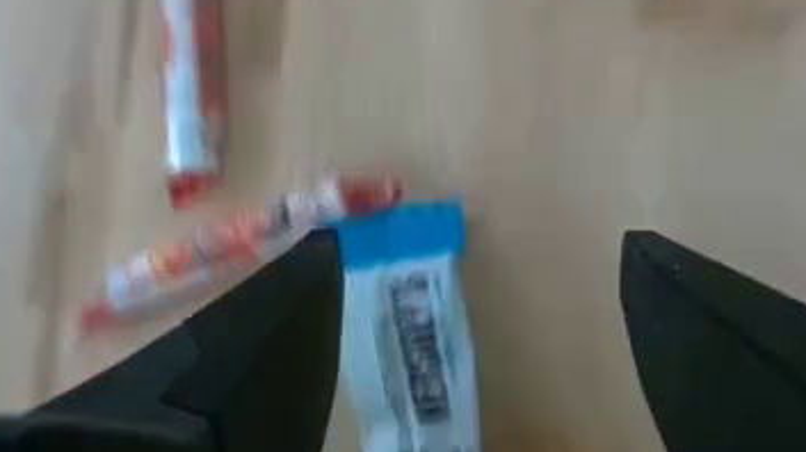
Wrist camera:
Operator: Suppose this photo were printed on window glass so it reads correctly from indoors. Seen from outdoors, is the blue-and-white bar located at [416, 366] to the left or right of the red stick located at [229, 245]? Format: JSON
Robot: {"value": "left"}
Operator: On a slide of this picture viewed from its printed side, which way from the red stick located at [229, 245] is the blue-and-white bar located at [416, 366], left or right? Format: JSON
Robot: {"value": "right"}
